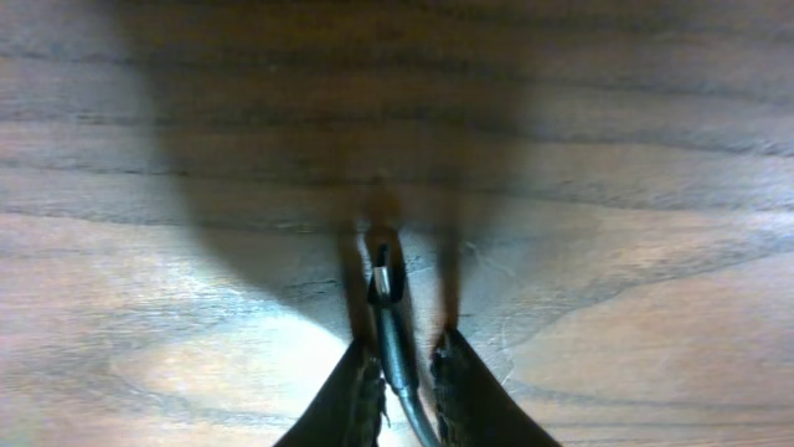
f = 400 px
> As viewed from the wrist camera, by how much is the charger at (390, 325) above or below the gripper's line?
Up: 13 mm
